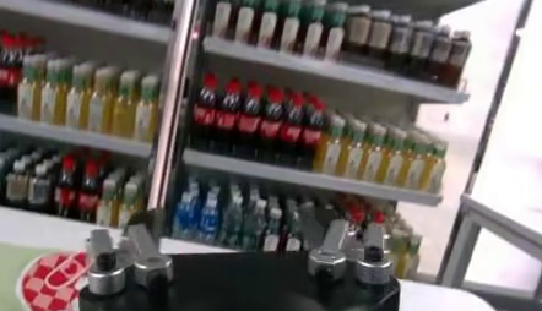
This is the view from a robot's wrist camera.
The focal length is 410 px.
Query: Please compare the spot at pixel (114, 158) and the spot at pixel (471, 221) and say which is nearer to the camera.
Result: the spot at pixel (471, 221)
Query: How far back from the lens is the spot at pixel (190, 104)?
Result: 1.23 m
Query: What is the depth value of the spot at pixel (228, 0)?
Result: 1.26 m
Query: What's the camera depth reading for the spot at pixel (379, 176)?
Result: 1.40 m
